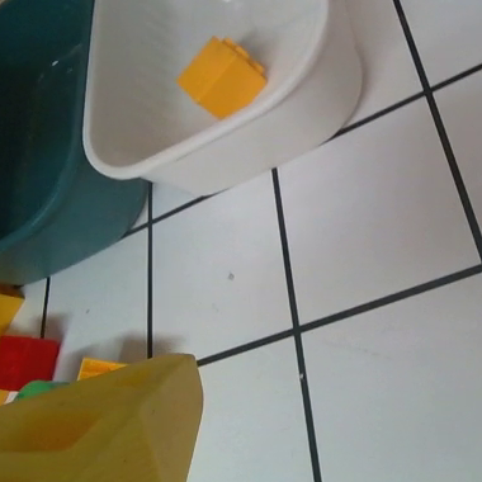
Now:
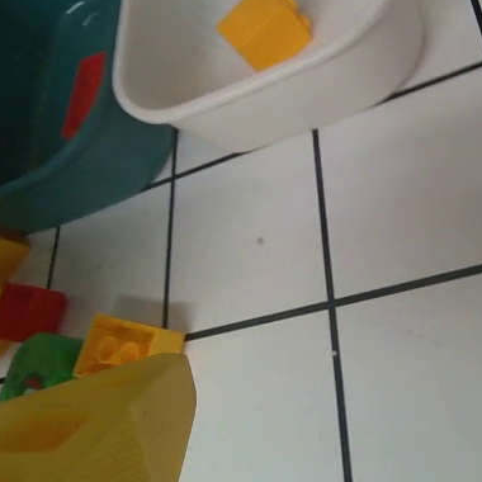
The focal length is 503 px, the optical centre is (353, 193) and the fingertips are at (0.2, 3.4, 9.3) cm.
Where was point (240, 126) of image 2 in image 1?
[206, 171]
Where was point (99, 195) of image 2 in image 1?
[83, 245]
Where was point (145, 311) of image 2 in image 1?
[130, 351]
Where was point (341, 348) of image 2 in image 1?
[307, 370]
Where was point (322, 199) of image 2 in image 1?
[284, 232]
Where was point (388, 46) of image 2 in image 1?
[329, 87]
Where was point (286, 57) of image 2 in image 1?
[244, 103]
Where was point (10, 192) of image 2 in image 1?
out of view
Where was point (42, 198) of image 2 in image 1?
[29, 253]
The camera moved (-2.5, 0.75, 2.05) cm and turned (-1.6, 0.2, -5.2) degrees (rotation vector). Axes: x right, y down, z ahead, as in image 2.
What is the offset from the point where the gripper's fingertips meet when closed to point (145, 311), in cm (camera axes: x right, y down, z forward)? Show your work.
Same point in image 1: (130, 351)
Lens distortion: small
Corrected for the turn = (130, 351) rotated by (1.6, -0.2, 5.2) degrees = (117, 315)
Parallax in x = 117 - 145 = -28 px
Pixels from centre = 117 - 353 = -236 px
Depth = (focal length × move right - pixels from centre × move ahead) / parallax = (503 × (-2.5) - (-236) × 2.05) / (-28) = (-1257.5 - (-483.8)) / (-28) = -773.7 / (-28) = 27.6 cm
Right of the camera ≈ -11.6 cm
Down from the camera ≈ 6.6 cm
Offset = (right, down, depth) - fingertips = (-11.6, 6.6, 27.6) - (0.2, 3.4, 9.3) = (-11.8, 3.2, 18.3) cm
Between the fingers? no
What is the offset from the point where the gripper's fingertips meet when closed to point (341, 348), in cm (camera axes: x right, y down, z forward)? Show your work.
Same point in image 1: (307, 370)
Lens distortion: small
Corrected for the turn = (307, 370) rotated by (1.6, -0.2, 5.2) degrees = (291, 350)
Parallax in x = 291 - 341 = -50 px
Pixels from centre = 291 - 353 = -62 px
Depth = (focal length × move right - pixels from centre × move ahead) / parallax = (503 × (-2.5) - (-62) × 2.05) / (-50) = (-1257.5 - (-127.1)) / (-50) = -1130.4 / (-50) = 22.6 cm
Right of the camera = (x - centre x) × depth / focal length = (341 - 353) × 22.6 / 503 = -0.5 cm
Down from the camera = (y - centre y) × depth / focal length = (348 - 193) × 22.6 / 503 = 7.0 cm
Offset = (right, down, depth) - fingertips = (-0.5, 7.0, 22.6) - (0.2, 3.4, 9.3) = (-0.7, 3.6, 13.3) cm
Between the fingers? no
